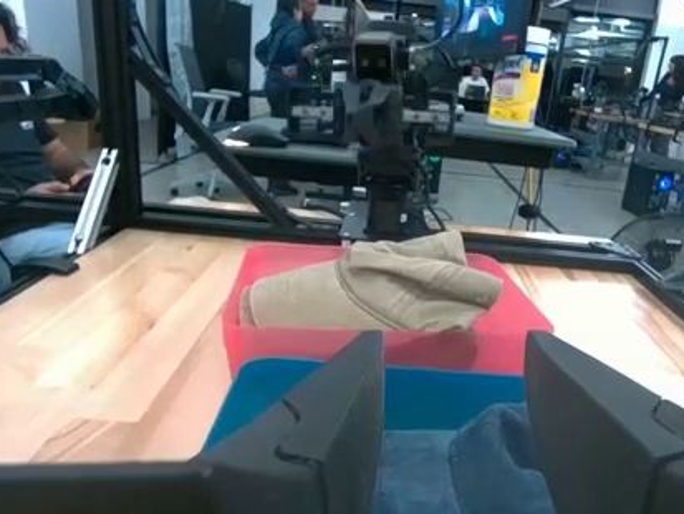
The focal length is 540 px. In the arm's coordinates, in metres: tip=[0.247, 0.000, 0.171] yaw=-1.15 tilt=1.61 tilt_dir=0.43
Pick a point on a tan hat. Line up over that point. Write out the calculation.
Tan hat: at (399, 286)
Spot straight below the gripper: below the picture
Error right in the picture: about -0.007 m
Error up in the picture: about 0.311 m
Picture right, in the arm's axes = (cos(yaw), sin(yaw)) = (cos(-1.15), sin(-1.15)) = (0.408, -0.913)
Picture up, in the arm's axes = (-sin(yaw), cos(yaw)) = (0.913, 0.408)
Move = error right * picture right + error up * picture up = -0.007 * (0.408, -0.913) + 0.311 * (0.913, 0.408) = (0.281, 0.133) m
Goal = tip + move = (0.247, 0.000) + (0.281, 0.133) = (0.528, 0.133) m
Length of the move = sqrt(0.281^2 + 0.133^2) = 0.311 m
Already lined up (within 0.02 m)? 0.311 >= 0.02, so no
